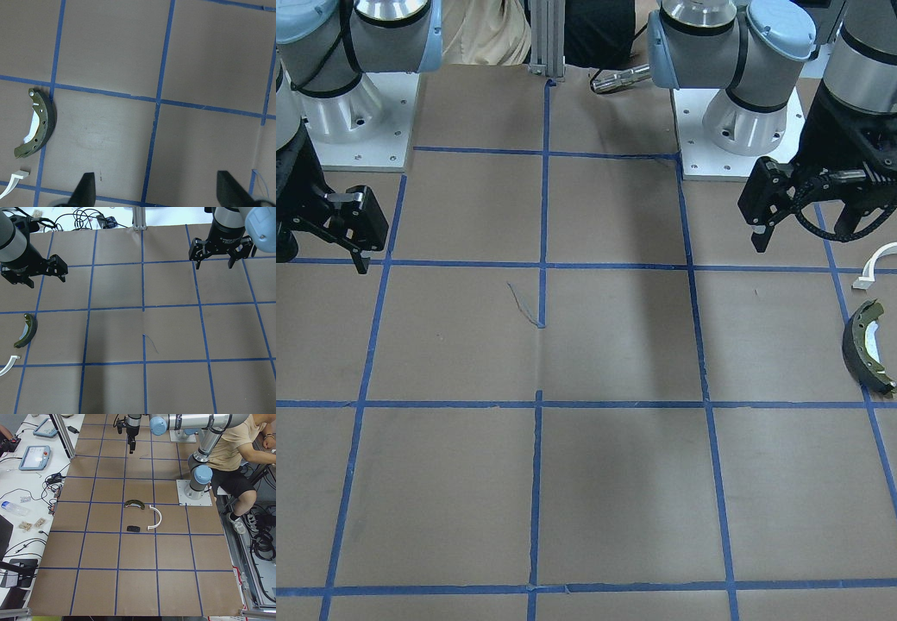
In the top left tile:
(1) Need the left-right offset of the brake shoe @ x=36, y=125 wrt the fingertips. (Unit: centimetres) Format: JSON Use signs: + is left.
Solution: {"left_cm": 24.0}
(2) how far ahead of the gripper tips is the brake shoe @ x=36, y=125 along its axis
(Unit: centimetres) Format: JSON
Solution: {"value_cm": 27.6}
